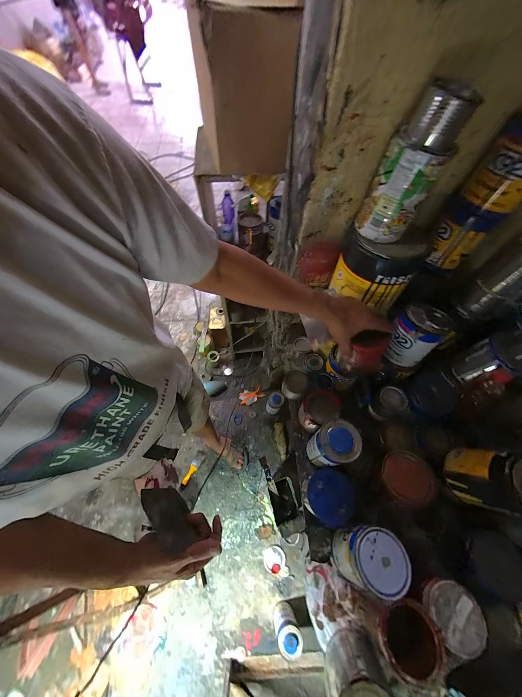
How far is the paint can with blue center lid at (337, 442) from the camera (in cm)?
52.8
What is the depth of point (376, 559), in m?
0.42
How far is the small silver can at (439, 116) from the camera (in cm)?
34.9
